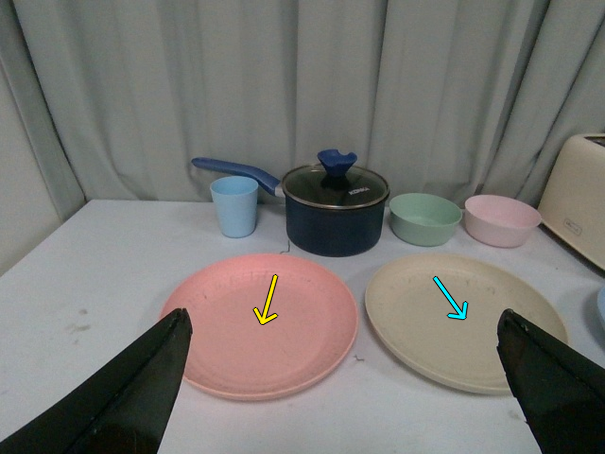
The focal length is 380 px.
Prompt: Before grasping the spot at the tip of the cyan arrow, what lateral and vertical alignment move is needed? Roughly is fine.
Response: 19 centimeters to the right / 25 centimeters down.

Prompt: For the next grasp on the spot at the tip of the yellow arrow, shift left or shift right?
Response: Left.

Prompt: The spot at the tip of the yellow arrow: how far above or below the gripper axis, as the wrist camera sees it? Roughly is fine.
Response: 25 centimeters down.

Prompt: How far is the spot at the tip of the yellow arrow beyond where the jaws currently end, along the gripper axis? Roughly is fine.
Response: 26 centimeters.

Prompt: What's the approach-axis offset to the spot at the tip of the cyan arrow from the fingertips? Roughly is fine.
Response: 27 centimeters.

